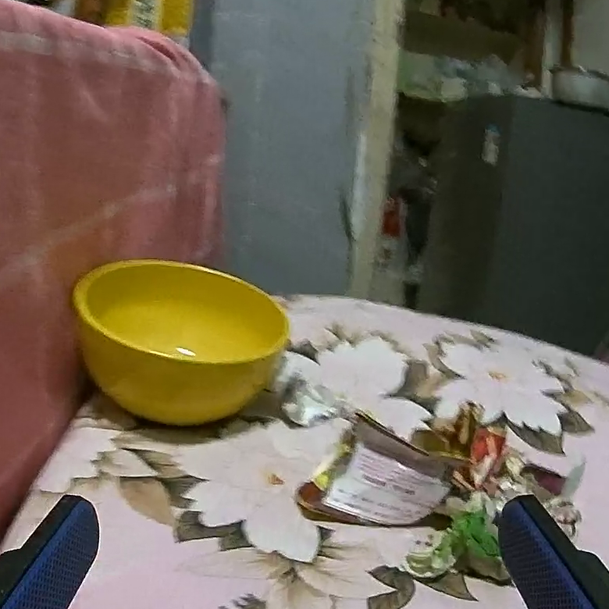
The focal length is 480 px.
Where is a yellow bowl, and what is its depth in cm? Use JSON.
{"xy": [180, 342], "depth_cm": 35.7}
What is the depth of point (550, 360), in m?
0.372
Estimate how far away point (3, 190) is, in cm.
17.3
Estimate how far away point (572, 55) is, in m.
1.342
